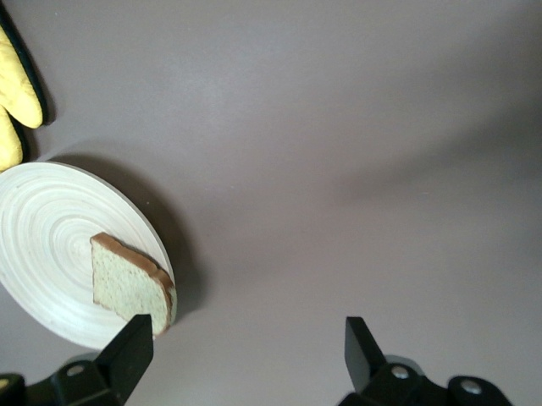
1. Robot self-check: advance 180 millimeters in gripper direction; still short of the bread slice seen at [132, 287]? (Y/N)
Y.
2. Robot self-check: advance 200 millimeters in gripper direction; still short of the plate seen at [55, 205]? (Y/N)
Y.
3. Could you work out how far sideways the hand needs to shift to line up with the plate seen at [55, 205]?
27.9 centimeters to the left.
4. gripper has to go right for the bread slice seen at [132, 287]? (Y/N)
N.
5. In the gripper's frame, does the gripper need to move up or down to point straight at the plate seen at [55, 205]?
Up.
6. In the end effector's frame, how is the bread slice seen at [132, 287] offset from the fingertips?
16.9 centimeters to the left, then 7.7 centimeters down, then 25.2 centimeters forward.
